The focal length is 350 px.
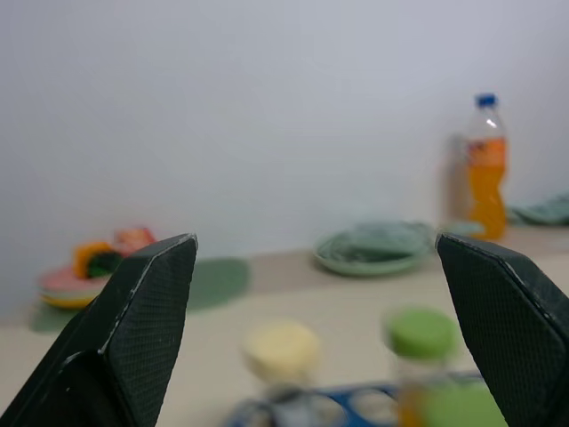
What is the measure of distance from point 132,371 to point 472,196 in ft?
2.239

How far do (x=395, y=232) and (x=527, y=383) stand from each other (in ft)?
1.775

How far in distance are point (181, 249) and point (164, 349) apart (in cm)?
2.5

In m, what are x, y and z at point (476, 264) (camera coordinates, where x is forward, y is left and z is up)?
(0.082, -0.045, -0.012)

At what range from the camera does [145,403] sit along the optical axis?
6.8cm

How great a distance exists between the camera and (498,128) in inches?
23.66

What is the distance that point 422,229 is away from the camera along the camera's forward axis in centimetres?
58.5

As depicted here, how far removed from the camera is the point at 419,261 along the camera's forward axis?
0.530 metres

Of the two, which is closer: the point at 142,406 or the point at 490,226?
the point at 142,406

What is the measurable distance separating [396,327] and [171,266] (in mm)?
130

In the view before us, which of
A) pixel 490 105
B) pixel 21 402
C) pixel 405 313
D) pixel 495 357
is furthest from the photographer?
pixel 490 105

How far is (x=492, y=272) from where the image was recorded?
75mm

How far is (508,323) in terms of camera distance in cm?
7.0

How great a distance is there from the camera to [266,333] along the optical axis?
0.607 feet

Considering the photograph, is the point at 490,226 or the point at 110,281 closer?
the point at 110,281

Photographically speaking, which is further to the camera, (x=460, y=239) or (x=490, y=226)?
(x=490, y=226)

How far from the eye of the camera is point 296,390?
16.9 cm

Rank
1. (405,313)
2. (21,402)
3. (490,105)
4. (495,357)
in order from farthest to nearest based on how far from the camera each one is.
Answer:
1. (490,105)
2. (405,313)
3. (495,357)
4. (21,402)

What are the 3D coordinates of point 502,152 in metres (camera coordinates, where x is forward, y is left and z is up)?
(0.598, -0.377, 0.107)

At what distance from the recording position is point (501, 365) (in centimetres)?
7.3

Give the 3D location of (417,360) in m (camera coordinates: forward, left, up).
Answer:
(0.163, -0.063, -0.068)
